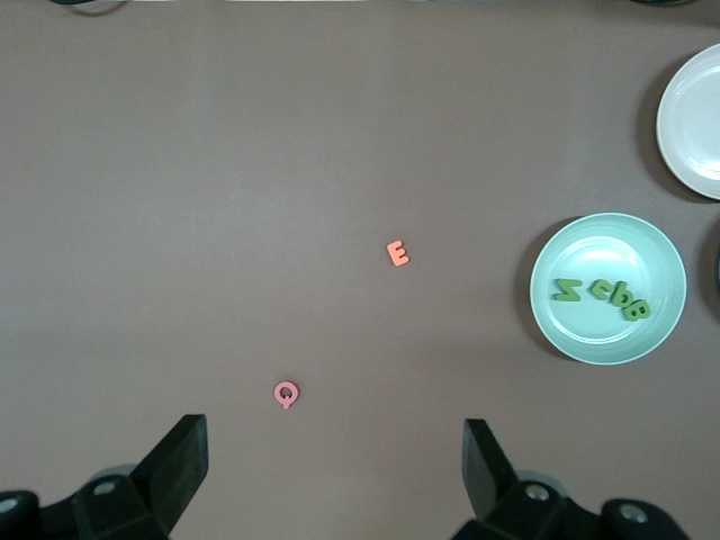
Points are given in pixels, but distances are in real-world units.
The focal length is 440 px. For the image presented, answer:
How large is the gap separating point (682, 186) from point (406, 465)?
53.2 cm

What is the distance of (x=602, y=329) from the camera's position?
1.920 feet

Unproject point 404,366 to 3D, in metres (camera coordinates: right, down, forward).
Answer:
(0.057, 0.127, 0.608)

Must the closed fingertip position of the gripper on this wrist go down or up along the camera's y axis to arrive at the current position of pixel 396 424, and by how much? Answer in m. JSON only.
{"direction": "down", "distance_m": 0.149}

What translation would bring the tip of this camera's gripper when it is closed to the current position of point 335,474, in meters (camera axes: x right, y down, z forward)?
(-0.029, 0.224, 0.459)

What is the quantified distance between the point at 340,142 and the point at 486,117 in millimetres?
199

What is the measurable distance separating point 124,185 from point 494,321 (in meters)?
0.55

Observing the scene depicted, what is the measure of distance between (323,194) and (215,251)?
0.17 meters

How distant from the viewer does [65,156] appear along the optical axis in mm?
618

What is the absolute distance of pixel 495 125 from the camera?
58.2 centimetres

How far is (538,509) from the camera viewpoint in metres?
0.10

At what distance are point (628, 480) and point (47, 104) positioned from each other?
3.191ft

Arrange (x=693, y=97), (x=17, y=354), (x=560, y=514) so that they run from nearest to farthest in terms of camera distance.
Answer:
1. (x=560, y=514)
2. (x=693, y=97)
3. (x=17, y=354)

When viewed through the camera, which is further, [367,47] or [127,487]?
[367,47]

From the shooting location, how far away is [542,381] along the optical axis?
1.963 ft

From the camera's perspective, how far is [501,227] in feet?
1.93

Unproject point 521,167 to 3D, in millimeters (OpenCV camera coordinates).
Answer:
(212, -144, 583)

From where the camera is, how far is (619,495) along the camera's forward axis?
60.1cm

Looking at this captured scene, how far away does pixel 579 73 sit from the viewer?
1.876 feet

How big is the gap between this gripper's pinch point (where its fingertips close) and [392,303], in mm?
443

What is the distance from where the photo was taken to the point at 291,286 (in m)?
0.61

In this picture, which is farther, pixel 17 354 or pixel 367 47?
pixel 17 354

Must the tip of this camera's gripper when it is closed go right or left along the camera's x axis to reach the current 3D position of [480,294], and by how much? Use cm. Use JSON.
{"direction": "right", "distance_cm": 17.1}

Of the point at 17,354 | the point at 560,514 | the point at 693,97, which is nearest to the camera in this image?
the point at 560,514

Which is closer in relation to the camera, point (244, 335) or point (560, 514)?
point (560, 514)

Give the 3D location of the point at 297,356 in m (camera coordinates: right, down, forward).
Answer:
(-0.093, 0.115, 0.616)

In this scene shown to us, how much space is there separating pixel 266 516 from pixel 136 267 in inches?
16.07
